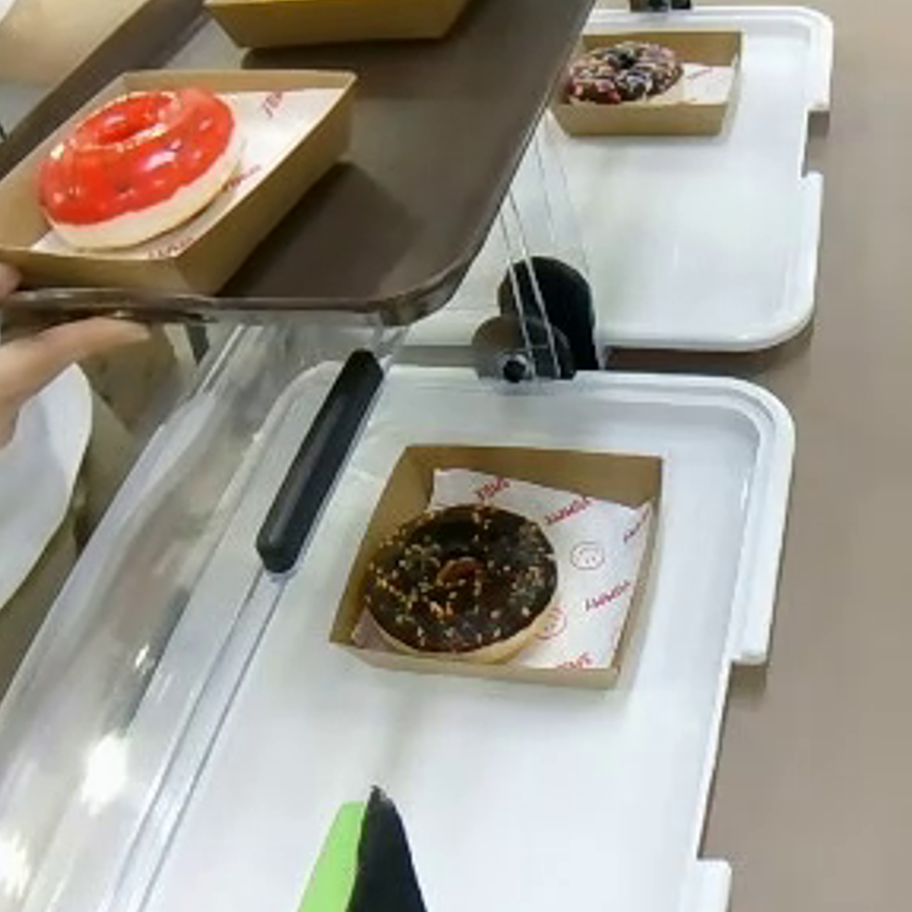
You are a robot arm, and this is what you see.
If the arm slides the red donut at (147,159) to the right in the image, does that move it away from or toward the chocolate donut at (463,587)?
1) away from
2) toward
2
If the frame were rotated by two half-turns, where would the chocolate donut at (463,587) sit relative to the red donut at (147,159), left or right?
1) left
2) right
2
